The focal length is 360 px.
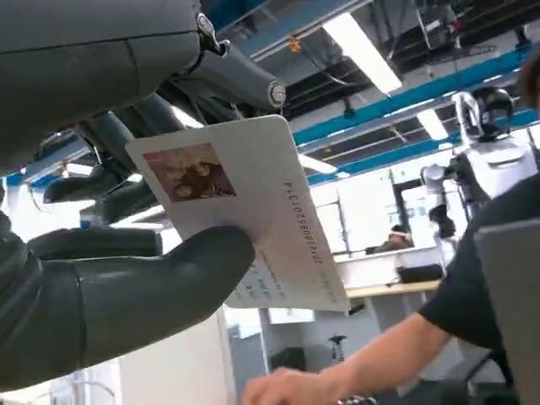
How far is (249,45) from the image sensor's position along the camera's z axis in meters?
2.610

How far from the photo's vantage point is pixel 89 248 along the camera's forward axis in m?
0.590

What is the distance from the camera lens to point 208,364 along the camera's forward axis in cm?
55.4

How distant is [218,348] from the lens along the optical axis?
576 millimetres

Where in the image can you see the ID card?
(253, 212)

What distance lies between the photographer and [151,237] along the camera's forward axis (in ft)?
2.248
